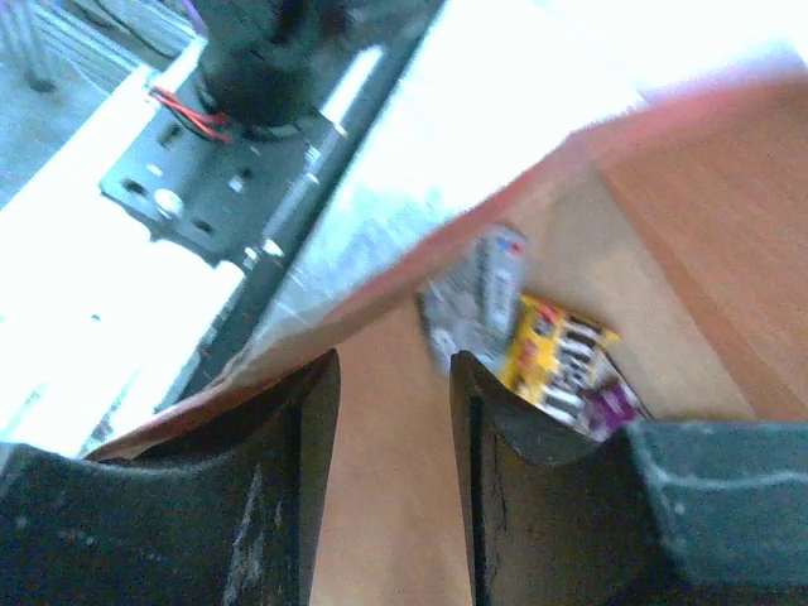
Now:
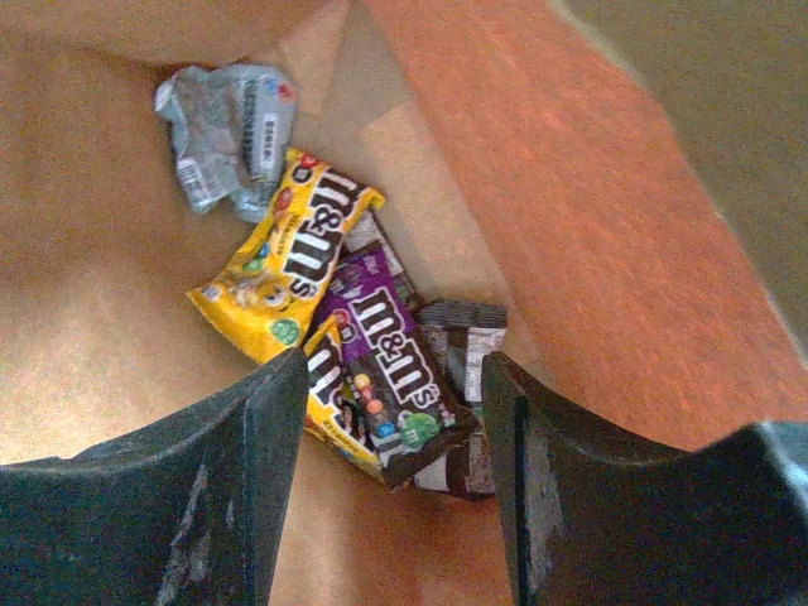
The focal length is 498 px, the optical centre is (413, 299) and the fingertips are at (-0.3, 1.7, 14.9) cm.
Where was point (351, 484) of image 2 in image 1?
out of view
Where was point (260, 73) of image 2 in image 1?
[492, 232]
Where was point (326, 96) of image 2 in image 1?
[548, 240]
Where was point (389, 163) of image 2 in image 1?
[616, 298]
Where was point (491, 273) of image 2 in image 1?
[733, 400]
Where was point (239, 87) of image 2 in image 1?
[472, 247]
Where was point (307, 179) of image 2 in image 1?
[549, 332]
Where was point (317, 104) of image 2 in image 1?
[542, 250]
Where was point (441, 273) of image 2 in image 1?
[674, 399]
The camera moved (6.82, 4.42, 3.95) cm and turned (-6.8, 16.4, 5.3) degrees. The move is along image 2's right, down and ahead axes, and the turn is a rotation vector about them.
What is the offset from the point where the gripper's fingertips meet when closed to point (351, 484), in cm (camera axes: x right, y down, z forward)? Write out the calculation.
In image 1: out of view, so can't triangulate
Depth by eye ≈ 27.2 cm
Right of the camera = (x − centre x) × depth ÷ focal length = (351 − 413) × 27.2 ÷ 498 = -3.4 cm
Down from the camera = (y − centre y) × depth ÷ focal length = (484 − 299) × 27.2 ÷ 498 = 10.1 cm
Offset = (right, down, depth) − fingertips = (-3.4, 10.1, 27.2) − (-0.3, 1.7, 14.9) = (-3.1, 8.4, 12.3) cm
Between the fingers? no
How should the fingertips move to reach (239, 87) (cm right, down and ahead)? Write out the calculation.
In image 1: (472, 247)
Lens distortion: small
With the camera's turn undone = (472, 247) rotated by (6.8, -16.4, -5.3) degrees = (320, 186)
Shift in y = 186 − 87 = 99 px
Pixels from centre = 186 − 299 = -113 px
Depth = (focal length × move down − pixels from centre × move ahead) ÷ shift = (498 × 4.42 − (-113) × 3.95) ÷ 99 = (2201.16 − (-446.35)) ÷ 99 = 2647.51 ÷ 99 = 26.7 cm
Right of the camera ≈ -9.5 cm
Down from the camera ≈ -11.5 cm
Offset = (right, down, depth) − fingertips = (-9.5, -11.5, 26.7) − (-0.3, 1.7, 14.9) = (-9.2, -13.2, 11.8) cm
Between the fingers? no
